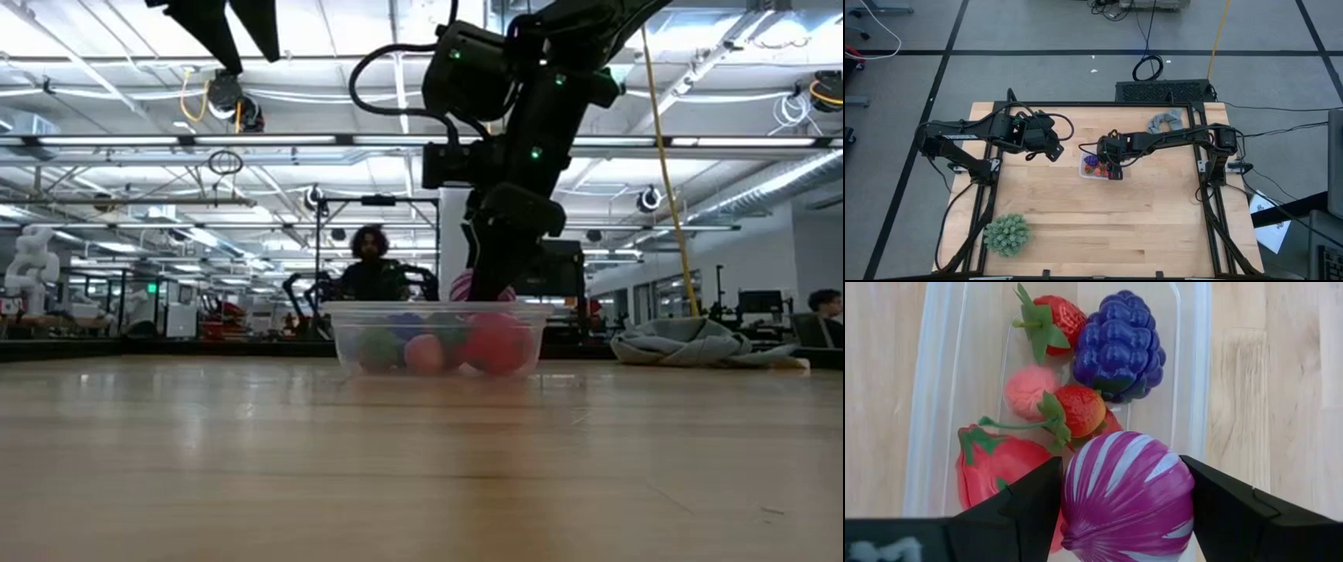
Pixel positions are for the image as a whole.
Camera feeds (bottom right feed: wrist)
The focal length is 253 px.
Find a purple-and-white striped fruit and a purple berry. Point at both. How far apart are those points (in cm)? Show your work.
Purple-and-white striped fruit: at (1126, 492), depth ≈ 7.7 cm
Purple berry: at (1117, 348), depth ≈ 11.6 cm
Difference in the image plane ≈ 5.6 cm
Depth difference = 11.6 - 7.7 = 3.9 cm
Straight-line distance = √(difference in the image plane² + depth difference²) = √(5.6² + 3.9²) = 6.8 cm
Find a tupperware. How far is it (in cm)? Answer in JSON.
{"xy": [937, 398], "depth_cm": 14.5}
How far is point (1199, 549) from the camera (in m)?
0.17
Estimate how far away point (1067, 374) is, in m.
0.14
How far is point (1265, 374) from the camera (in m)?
0.18
